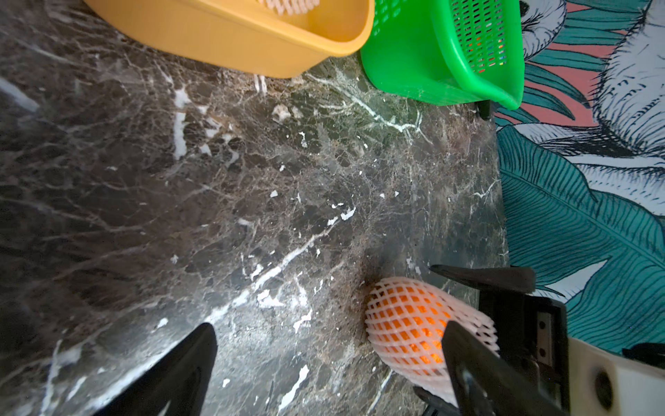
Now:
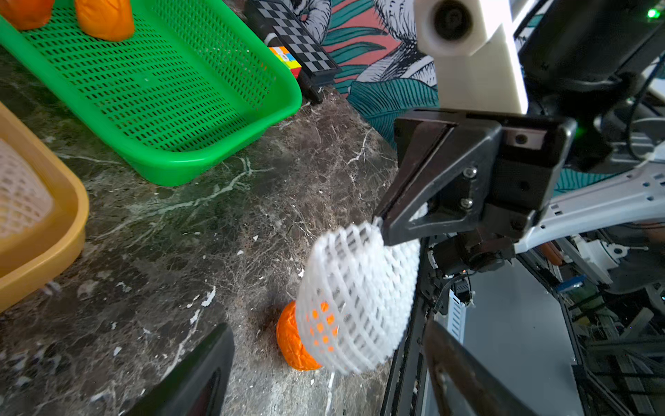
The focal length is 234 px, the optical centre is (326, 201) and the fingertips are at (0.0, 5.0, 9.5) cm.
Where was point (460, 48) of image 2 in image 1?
out of view
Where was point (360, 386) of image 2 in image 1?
[399, 408]
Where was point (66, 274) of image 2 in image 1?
[275, 84]
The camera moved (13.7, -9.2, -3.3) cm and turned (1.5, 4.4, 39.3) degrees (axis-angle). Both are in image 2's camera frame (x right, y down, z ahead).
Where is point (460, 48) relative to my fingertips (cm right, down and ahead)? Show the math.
In image 1: out of view, so can't triangulate
Depth ≈ 12.2 cm
Right of the camera ≈ 7.0 cm
Down from the camera ≈ -7.5 cm
From the fingertips = (right, down, depth) - fingertips = (7.0, -7.5, 12.2) - (0.0, 5.0, 9.5) = (7.0, -12.5, 2.7) cm
Would the fingertips close on that exact spot? no
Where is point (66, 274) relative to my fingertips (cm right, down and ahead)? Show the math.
In image 1: (275, 84)
Lens distortion: small
With the camera's turn undone = (275, 84) rotated by (-1.5, -4.4, -39.3) degrees = (195, 153)
Shift in x = 195 - 66 = 129 px
Pixels from centre = 195 - 326 = -131 px
Depth = (focal length * move right - pixels from centre * move ahead) / shift = (234 * 13.7 - (-131) * (-3.3)) / 129 = (3205.8 - 432.3) / 129 = 2773.5 / 129 = 21.5 cm
Right of the camera ≈ -24.1 cm
Down from the camera ≈ 6.4 cm
From the fingertips = (right, down, depth) - fingertips = (-24.1, 6.4, 21.5) - (0.0, 5.0, 9.5) = (-24.1, 1.4, 12.0) cm
Would the fingertips close on that exact spot? no
